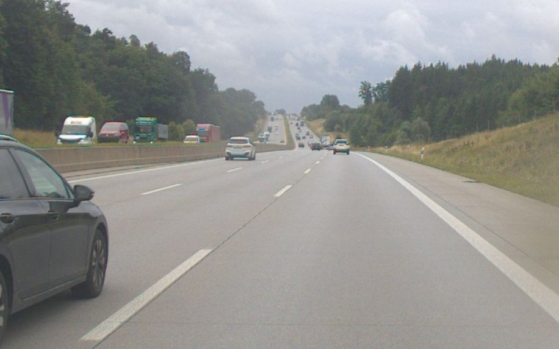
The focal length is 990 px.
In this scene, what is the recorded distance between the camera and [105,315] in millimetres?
8619

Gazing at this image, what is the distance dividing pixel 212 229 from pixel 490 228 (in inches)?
188

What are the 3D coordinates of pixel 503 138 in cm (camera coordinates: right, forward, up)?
(1675, 7248, 253)

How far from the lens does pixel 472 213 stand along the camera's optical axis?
20213mm

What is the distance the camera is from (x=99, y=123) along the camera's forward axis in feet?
241

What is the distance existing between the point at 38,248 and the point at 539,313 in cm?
429

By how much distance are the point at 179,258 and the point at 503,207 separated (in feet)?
37.5

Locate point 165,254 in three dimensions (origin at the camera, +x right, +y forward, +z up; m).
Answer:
(-1.48, 13.12, -0.99)

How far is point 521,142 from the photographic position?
211 ft

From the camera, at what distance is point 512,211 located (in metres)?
21.1

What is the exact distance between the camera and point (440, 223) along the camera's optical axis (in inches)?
704

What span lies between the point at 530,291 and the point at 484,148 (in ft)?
211

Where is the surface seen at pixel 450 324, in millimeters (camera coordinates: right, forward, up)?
(1428, 8182, -1198)

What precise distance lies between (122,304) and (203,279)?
5.17 ft

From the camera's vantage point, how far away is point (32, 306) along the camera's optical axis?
7.63 m

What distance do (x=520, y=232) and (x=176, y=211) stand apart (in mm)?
7566

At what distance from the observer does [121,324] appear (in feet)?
27.0

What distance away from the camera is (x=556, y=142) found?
5386cm
